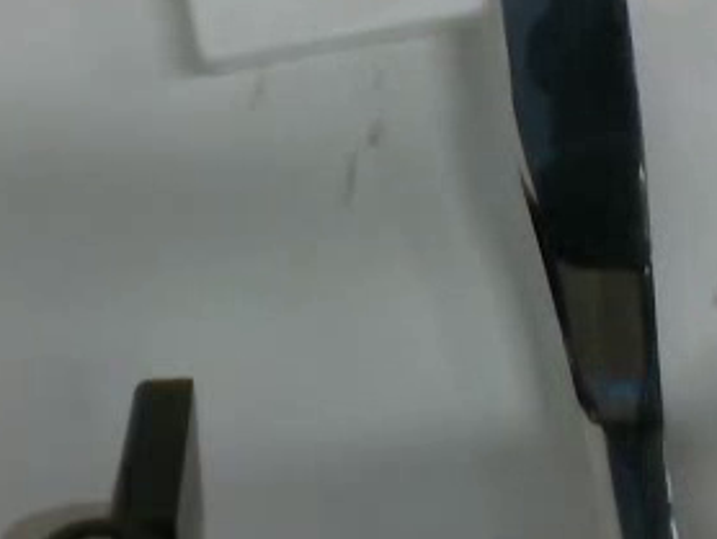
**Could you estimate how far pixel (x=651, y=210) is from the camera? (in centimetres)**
approx. 22.2cm

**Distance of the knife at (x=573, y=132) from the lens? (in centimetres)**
approx. 21.4cm

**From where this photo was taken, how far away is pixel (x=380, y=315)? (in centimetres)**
approx. 23.0cm

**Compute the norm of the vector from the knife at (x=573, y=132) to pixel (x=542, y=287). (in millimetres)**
approx. 25mm

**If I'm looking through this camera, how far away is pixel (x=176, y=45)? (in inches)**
approx. 9.1in

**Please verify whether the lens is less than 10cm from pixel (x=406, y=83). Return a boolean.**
false

